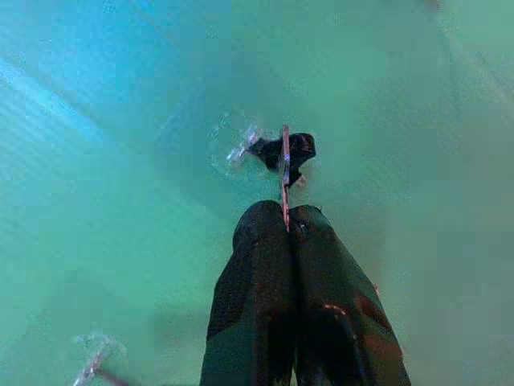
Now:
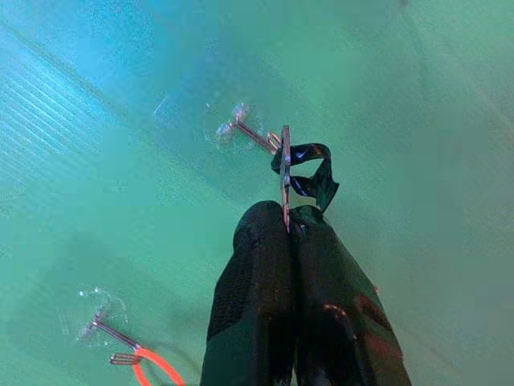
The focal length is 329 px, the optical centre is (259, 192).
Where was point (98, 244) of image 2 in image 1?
[94, 284]
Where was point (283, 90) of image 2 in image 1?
[300, 110]
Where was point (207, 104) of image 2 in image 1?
[216, 128]
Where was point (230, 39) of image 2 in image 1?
[241, 55]
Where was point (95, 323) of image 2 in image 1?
[92, 371]
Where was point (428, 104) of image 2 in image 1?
[459, 123]
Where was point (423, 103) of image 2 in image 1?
[453, 122]
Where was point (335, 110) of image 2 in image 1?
[357, 132]
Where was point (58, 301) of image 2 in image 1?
[49, 348]
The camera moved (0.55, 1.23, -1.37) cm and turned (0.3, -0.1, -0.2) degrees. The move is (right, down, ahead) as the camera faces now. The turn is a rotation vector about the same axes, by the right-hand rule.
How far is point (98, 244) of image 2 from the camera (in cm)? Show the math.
In image 1: (94, 284)
Lens distortion: small
With the camera's turn undone = (94, 284) rotated by (-0.3, 0.1, 0.2) degrees = (94, 285)
Shift in y = 285 - 244 = 41 px
Pixels from centre = 285 - 192 = 93 px
Depth = (focal length · move down - pixels from centre · move ahead) / shift = (329 · 1.23 - 93 · (-1.37)) / 41 = (404.67 - (-127.41)) / 41 = 532.08 / 41 = 13.0 cm
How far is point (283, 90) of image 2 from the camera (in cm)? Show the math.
In image 1: (300, 110)
Lens distortion: small
With the camera's turn undone = (300, 110) rotated by (-0.3, 0.1, 0.2) degrees = (301, 112)
Shift in y = 112 - 90 = 22 px
Pixels from centre = 112 - 192 = -80 px
Depth = (focal length · move down - pixels from centre · move ahead) / shift = (329 · 1.23 - (-80) · (-1.37)) / 22 = (404.67 - 109.6) / 22 = 295.07 / 22 = 13.4 cm
